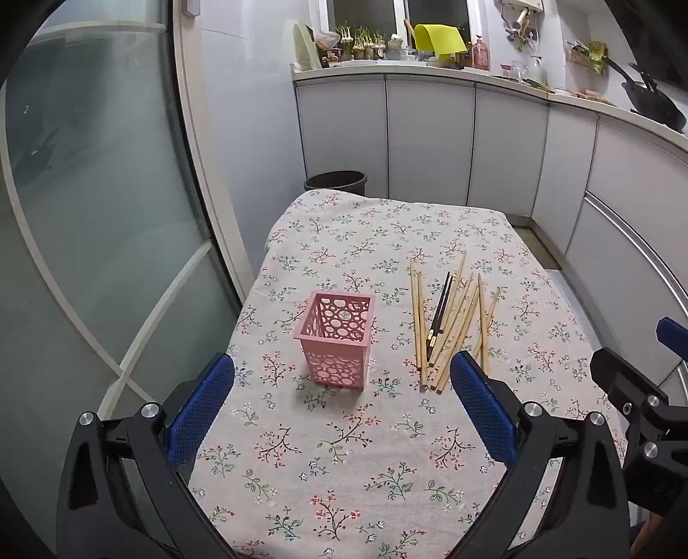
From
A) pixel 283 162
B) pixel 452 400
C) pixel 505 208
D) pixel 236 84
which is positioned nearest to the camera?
pixel 452 400

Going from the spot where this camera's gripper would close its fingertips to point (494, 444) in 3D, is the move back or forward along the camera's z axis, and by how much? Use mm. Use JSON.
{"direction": "back", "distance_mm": 67}

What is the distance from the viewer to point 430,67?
79.7cm

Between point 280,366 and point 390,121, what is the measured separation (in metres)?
1.091

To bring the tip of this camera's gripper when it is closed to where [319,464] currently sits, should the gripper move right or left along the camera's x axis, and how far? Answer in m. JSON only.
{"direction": "left", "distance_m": 0.027}

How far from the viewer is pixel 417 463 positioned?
0.773 feet

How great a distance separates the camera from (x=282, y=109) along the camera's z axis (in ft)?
2.837

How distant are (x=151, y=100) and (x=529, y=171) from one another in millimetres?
1453

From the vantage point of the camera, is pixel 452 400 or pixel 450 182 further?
pixel 450 182

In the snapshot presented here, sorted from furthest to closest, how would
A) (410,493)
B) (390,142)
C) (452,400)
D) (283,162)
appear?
1. (390,142)
2. (283,162)
3. (452,400)
4. (410,493)

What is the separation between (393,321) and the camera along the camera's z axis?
1.344ft

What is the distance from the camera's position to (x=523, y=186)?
1.063 m

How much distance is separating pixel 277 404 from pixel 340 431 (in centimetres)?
8.9

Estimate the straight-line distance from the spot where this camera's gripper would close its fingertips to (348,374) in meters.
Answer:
0.189

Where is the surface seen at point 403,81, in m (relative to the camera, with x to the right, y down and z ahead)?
(0.255, -0.852, 0.874)

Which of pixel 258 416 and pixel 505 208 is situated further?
pixel 505 208

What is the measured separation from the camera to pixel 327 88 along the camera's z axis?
937 millimetres

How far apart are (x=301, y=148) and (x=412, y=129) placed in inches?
20.42

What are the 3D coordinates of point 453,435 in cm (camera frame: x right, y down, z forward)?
(12.8, 18.1, 25.5)

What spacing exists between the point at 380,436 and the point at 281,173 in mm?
950

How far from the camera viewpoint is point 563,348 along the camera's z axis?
1.029 ft

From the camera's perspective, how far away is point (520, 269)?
1.564 ft

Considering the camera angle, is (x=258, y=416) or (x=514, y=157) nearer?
(x=258, y=416)

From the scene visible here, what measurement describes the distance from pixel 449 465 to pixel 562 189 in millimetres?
1211

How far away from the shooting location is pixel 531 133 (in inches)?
34.58

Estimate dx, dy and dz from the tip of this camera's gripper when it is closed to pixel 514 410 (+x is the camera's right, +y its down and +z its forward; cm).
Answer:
(5.4, 0.6, -6.6)

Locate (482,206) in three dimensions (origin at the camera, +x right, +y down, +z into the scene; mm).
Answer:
(707, -385, 1184)
